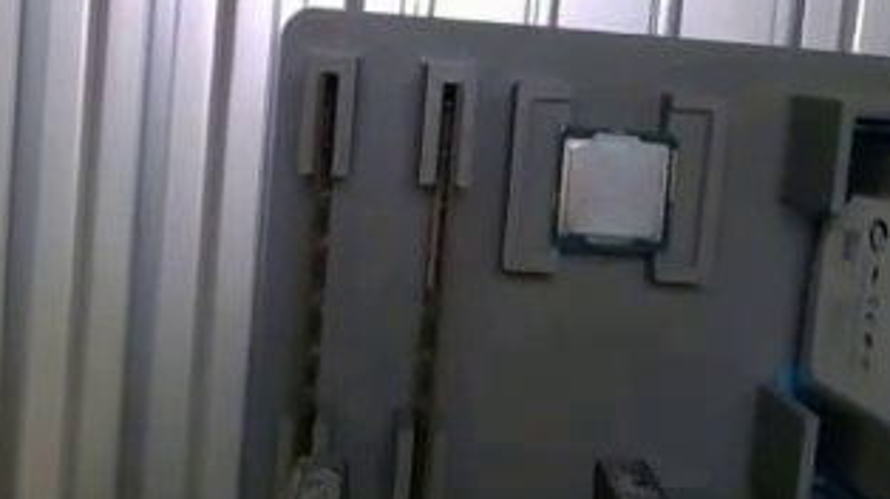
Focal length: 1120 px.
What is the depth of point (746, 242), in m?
0.352
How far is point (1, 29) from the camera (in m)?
0.350
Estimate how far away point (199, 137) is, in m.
0.355
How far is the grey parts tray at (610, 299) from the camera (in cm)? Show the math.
Real size ≈ 17.0 cm
Edges: (262, 306), (795, 353)
Size in pixels = √((795 - 262)² + (353 - 306)²) = 535 px
Distance = focal length · real size / size in pixels = 1120 · 17.0 / 535 = 35.6 cm
